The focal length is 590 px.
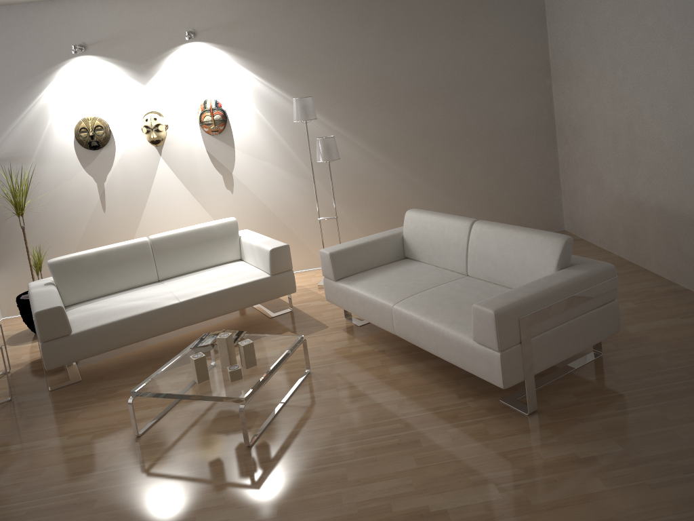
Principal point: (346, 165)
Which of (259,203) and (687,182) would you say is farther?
(259,203)

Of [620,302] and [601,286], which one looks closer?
[601,286]

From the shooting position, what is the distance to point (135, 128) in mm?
5454

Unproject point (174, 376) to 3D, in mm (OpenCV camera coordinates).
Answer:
(-953, 1164, 3281)

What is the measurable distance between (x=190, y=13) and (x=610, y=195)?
13.2 ft

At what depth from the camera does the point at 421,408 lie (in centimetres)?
309

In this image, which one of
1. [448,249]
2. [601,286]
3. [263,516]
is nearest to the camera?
[263,516]

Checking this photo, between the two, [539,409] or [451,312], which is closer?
[539,409]

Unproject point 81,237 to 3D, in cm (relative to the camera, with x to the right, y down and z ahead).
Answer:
(-247, 67, 552)

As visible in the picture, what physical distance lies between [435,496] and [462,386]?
0.88 m

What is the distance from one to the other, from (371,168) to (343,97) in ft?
2.39

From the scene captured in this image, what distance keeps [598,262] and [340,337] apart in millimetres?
1789

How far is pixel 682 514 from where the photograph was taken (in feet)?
7.10

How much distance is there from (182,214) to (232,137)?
0.87 metres

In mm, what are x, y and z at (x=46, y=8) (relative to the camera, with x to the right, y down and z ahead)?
(-2665, -1390, 5261)

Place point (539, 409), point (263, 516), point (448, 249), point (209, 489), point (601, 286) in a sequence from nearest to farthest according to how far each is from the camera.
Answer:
point (263, 516) → point (209, 489) → point (539, 409) → point (601, 286) → point (448, 249)

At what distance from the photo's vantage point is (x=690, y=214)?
4.01 meters

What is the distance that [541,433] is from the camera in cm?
275

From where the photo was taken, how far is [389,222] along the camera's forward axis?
5799 millimetres

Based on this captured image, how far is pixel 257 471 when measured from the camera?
2749 mm

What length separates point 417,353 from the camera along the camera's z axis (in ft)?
12.2

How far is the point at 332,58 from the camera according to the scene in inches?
219

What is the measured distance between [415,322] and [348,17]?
125 inches
